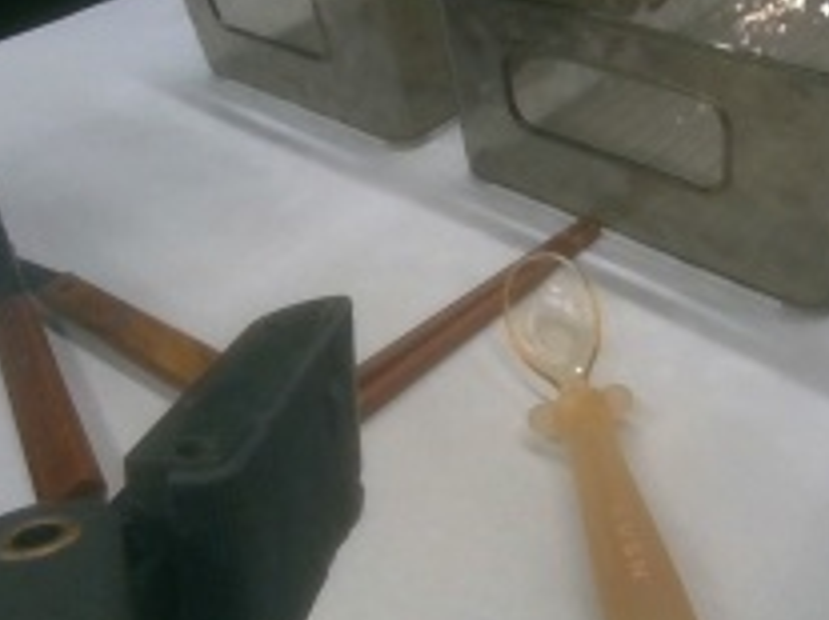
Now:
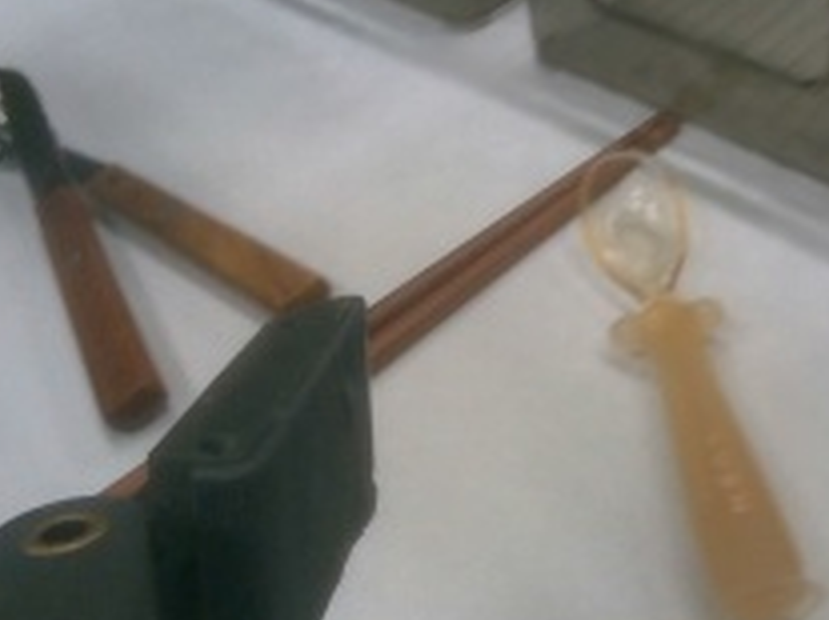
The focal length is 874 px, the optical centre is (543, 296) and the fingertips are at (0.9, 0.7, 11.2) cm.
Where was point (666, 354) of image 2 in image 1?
[579, 437]
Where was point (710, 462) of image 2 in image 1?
[616, 532]
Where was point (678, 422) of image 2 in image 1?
[589, 498]
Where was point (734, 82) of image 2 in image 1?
[648, 191]
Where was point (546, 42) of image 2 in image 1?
[478, 157]
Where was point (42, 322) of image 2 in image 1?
out of view
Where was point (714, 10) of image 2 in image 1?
[626, 127]
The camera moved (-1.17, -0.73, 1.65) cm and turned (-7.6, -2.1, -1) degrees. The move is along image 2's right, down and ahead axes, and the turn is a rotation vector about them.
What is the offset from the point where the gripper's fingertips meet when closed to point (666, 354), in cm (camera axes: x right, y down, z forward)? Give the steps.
Match in image 1: (579, 437)
Lens distortion: small
Without the rotation = (579, 437) rotated by (7.6, 2.1, 1) degrees = (609, 321)
Disparity in x = 609 − 666 = -57 px
Pixels from centre = 609 − 543 = 66 px
Depth = (focal length × move right − pixels from centre × move ahead) ÷ disparity = (874 × (-1.17) − 66 × 1.65) ÷ (-57) = (-1022.58 − 108.9) ÷ (-57) = -1131.48 ÷ (-57) = 19.9 cm
Right of the camera = (x − centre x) × depth ÷ focal length = (666 − 543) × 19.9 ÷ 874 = 2.8 cm
Down from the camera = (y − centre y) × depth ÷ focal length = (354 − 296) × 19.9 ÷ 874 = 1.3 cm
From the fingertips = (right, down, depth) − fingertips = (2.8, 1.3, 19.9) − (0.9, 0.7, 11.2) = (1.9, 0.6, 8.7) cm
Between the fingers? no
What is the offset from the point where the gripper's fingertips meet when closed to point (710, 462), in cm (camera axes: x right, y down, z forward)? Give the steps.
Match in image 1: (616, 532)
Lens distortion: small
Without the rotation = (616, 532) rotated by (7.6, 2.1, 1) degrees = (643, 413)
Disparity in x = 643 − 710 = -67 px
Pixels from centre = 643 − 543 = 100 px
Depth = (focal length × move right − pixels from centre × move ahead) ÷ disparity = (874 × (-1.17) − 100 × 1.65) ÷ (-67) = (-1022.58 − 165) ÷ (-67) = -1187.58 ÷ (-67) = 17.7 cm
Right of the camera = (x − centre x) × depth ÷ focal length = (710 − 543) × 17.7 ÷ 874 = 3.4 cm
Down from the camera = (y − centre y) × depth ÷ focal length = (462 − 296) × 17.7 ÷ 874 = 3.4 cm
From the fingertips = (right, down, depth) − fingertips = (3.4, 3.4, 17.7) − (0.9, 0.7, 11.2) = (2.5, 2.7, 6.5) cm
Between the fingers? no
